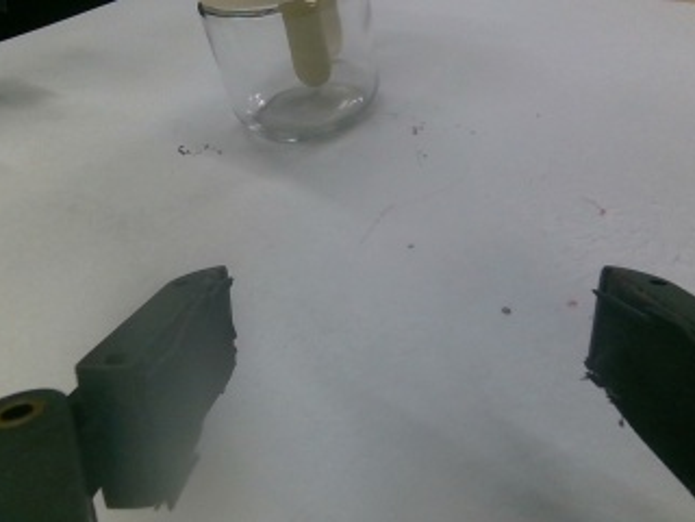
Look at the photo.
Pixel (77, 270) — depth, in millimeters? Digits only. 209
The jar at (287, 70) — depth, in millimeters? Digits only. 229
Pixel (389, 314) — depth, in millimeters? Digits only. 163
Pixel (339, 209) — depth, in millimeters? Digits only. 208
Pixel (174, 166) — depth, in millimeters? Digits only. 259
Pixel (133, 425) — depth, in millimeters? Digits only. 66
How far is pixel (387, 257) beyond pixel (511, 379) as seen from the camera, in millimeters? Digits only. 45
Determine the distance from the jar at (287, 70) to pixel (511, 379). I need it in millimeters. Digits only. 175
